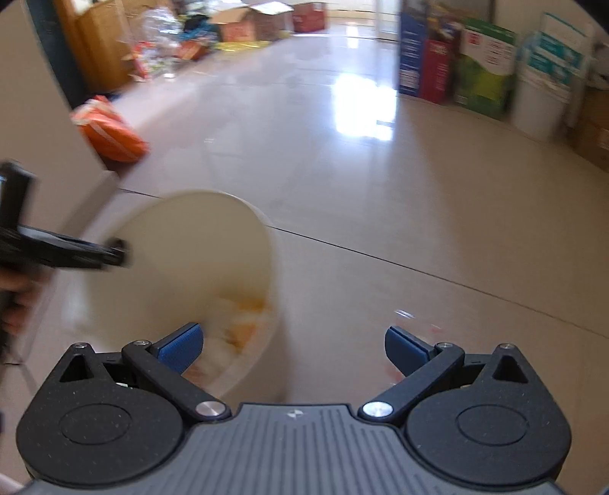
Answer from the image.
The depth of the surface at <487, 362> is 74 mm.
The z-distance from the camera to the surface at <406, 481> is 36 mm.
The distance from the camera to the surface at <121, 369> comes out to 73 mm.
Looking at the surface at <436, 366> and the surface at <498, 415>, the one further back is the surface at <436, 366>.
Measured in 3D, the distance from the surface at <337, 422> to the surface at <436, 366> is 39 mm.
